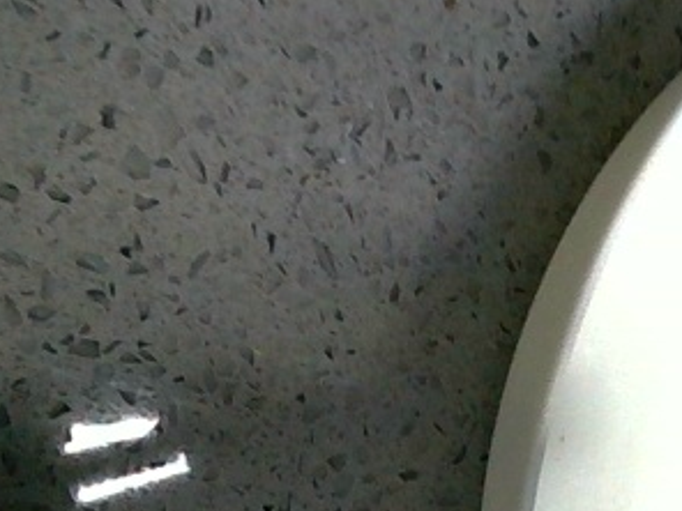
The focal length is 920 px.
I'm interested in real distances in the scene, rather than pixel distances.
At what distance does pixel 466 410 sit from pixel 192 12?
59 millimetres

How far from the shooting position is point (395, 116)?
11.6 centimetres

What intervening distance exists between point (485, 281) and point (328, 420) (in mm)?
28

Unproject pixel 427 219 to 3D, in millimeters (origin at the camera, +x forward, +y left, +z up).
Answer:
(118, -11, 4)

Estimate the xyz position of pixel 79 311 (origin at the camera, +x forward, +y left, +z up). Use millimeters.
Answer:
(100, 28, -6)

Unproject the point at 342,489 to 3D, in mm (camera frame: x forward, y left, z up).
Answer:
(113, 0, -29)

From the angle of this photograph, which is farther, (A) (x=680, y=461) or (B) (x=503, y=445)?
(A) (x=680, y=461)

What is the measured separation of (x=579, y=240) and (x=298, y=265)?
0.034 meters

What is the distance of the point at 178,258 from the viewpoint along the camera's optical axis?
104 millimetres

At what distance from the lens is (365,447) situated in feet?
0.375

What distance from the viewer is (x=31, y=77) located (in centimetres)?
9.8

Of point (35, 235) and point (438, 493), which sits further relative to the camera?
point (438, 493)

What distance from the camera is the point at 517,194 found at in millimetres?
124

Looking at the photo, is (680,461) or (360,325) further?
(680,461)

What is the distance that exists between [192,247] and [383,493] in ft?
0.130

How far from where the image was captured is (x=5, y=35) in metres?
0.097

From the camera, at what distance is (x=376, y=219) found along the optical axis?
115 mm

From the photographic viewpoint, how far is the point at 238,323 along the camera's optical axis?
0.352 ft

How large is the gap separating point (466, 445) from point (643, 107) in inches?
2.15

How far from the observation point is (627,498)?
0.131 meters
